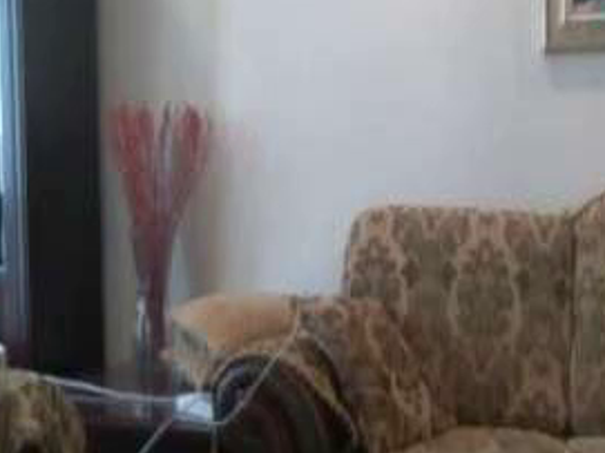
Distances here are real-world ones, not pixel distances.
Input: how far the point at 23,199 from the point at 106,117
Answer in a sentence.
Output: As the crow flies, the point at 23,199 to the point at 106,117 is 0.5 m.
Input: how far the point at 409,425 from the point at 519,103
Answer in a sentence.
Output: As the crow flies, the point at 409,425 to the point at 519,103 is 1.0 m.
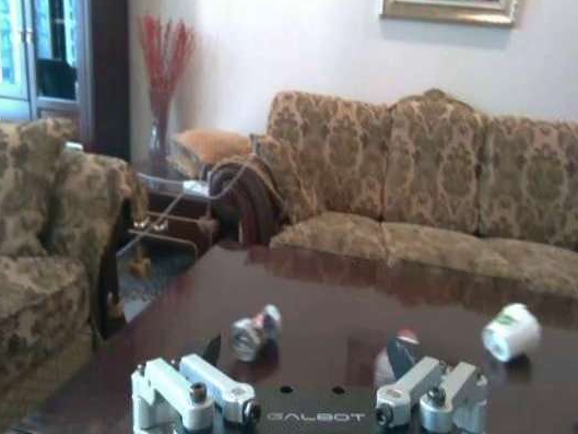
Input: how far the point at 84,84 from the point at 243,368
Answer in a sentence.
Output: As the crow flies, the point at 84,84 to the point at 243,368 is 2.2 m.
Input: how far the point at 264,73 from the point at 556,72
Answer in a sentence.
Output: As the crow flies, the point at 264,73 to the point at 556,72 is 1.8 m.
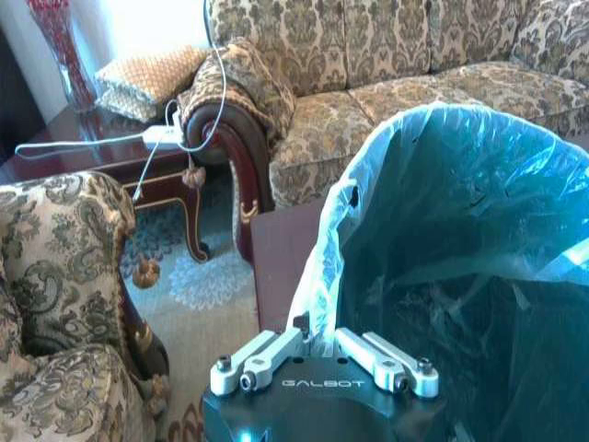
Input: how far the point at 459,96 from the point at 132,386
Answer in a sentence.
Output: As the crow flies, the point at 459,96 to the point at 132,386 is 1.7 m.
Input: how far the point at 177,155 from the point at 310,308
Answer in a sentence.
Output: As the crow flies, the point at 177,155 to the point at 310,308 is 1.2 m.
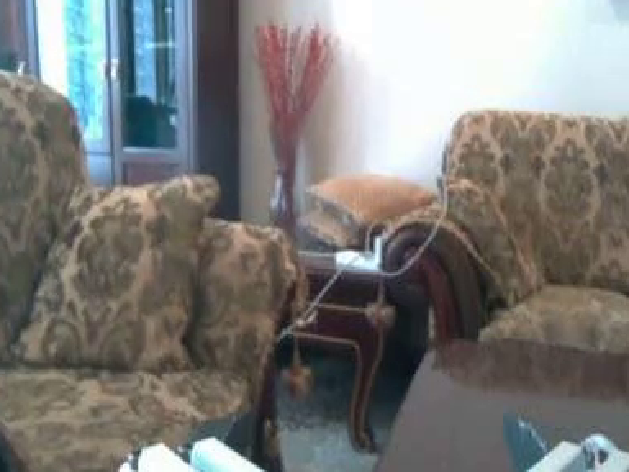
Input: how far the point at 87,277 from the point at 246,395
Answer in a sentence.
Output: As the crow flies, the point at 87,277 to the point at 246,395 is 0.4 m.
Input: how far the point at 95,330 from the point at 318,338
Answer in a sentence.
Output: As the crow flies, the point at 95,330 to the point at 318,338 is 0.8 m.
